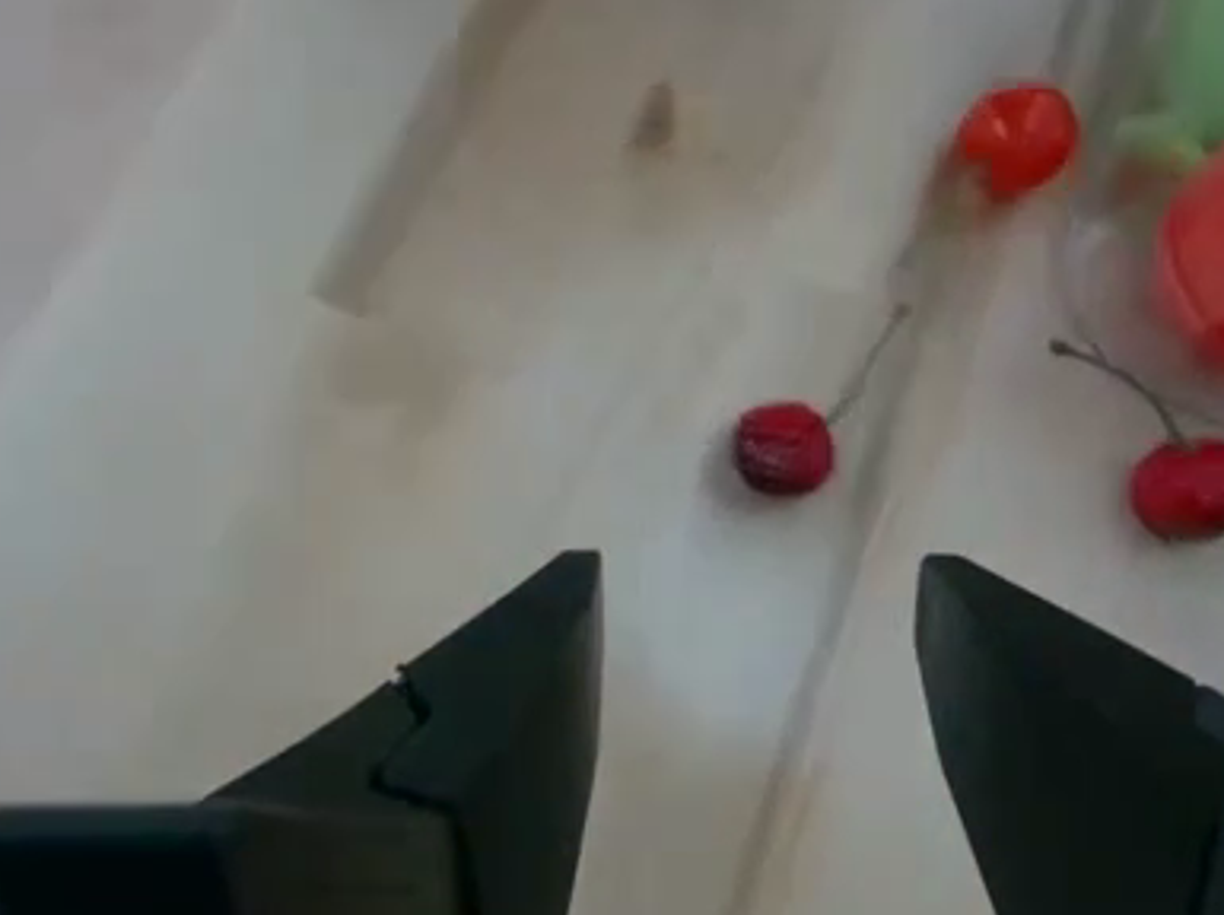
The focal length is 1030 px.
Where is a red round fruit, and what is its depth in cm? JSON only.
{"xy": [783, 452], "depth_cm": 19.5}
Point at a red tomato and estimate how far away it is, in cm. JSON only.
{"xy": [1018, 131], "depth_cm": 21.9}
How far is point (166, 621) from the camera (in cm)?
18.6
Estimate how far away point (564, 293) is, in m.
0.213
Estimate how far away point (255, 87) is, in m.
0.215
